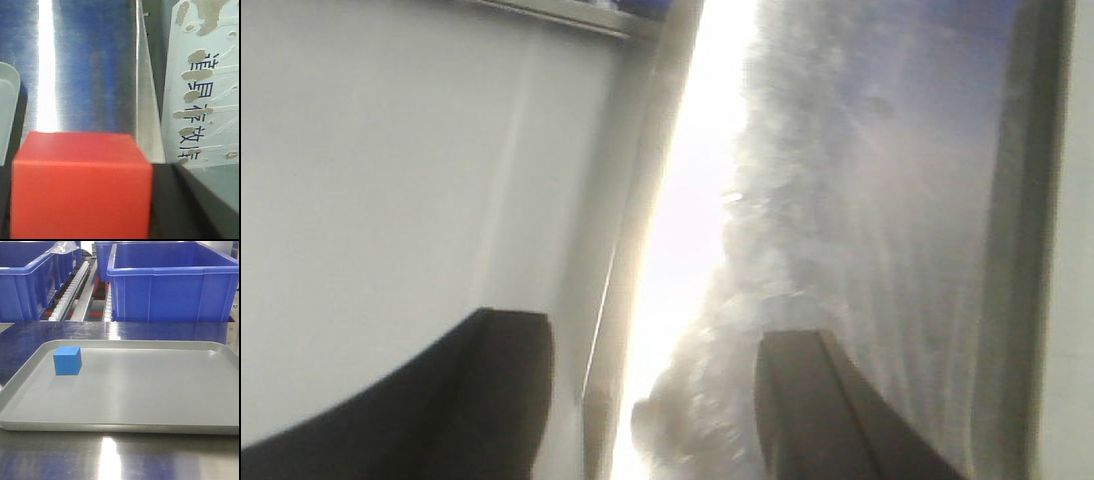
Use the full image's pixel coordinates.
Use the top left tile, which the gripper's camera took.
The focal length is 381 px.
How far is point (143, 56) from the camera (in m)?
0.390
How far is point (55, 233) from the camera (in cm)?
8.6
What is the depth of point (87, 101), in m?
0.358
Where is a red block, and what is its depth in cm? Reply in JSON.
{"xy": [80, 211], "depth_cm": 8.7}
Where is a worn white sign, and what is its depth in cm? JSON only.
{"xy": [229, 63], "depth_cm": 89.5}
